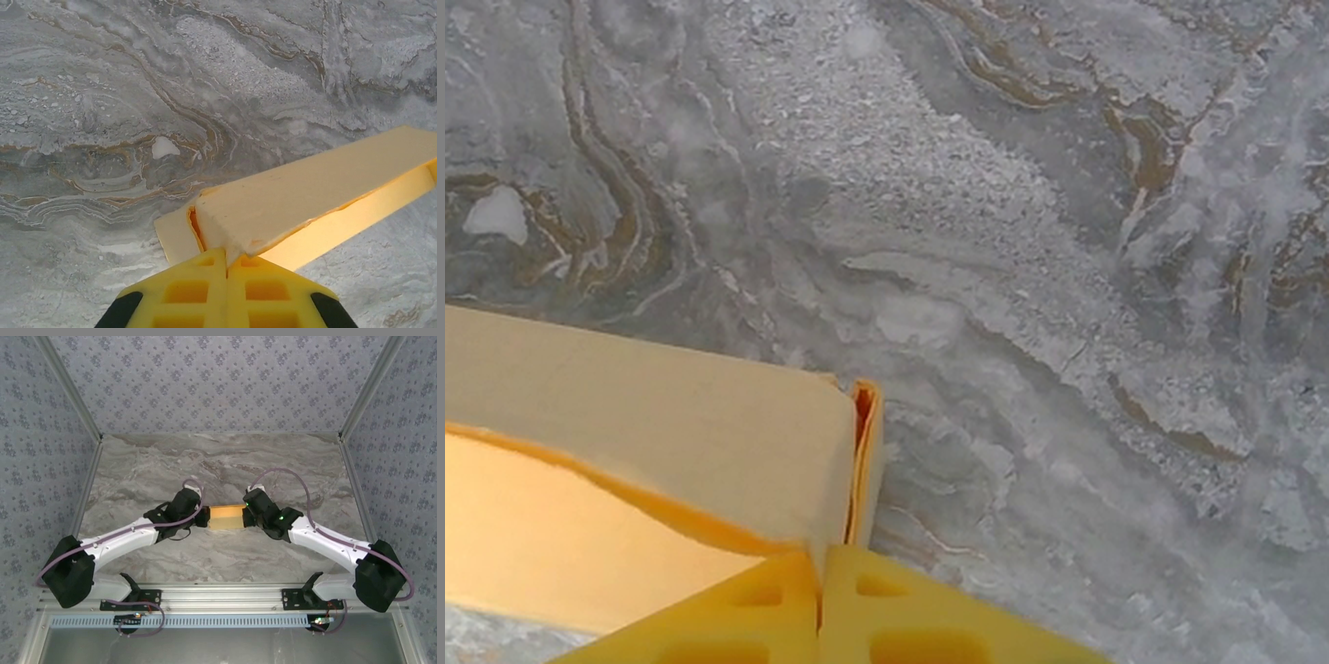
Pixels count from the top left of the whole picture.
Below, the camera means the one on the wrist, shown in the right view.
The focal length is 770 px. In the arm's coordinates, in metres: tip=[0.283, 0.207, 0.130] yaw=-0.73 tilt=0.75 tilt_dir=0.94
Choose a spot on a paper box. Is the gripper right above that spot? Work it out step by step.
Paper box: pixel (514, 419)
Where the gripper would land: (861, 566)
Gap right in the image ≈ -0.039 m
Gap up in the image ≈ 0.023 m
Image right, in the arm's axes = (cos(yaw), sin(yaw)) = (cos(-0.73), sin(-0.73)) = (0.745, -0.667)
Image up, in the arm's axes = (-sin(yaw), cos(yaw)) = (0.667, 0.745)
Move = gap right × image right + gap up × image up = -0.039 × (0.745, -0.667) + 0.023 × (0.667, 0.745) = (-0.014, 0.043) m
New position = tip + move = (0.283, 0.207) + (-0.014, 0.043) = (0.269, 0.250) m
Distance to move = √((-0.014)² + 0.043²) = 0.045 m
Lined up (within 0.02 m)? 0.045 ≥ 0.02, so no
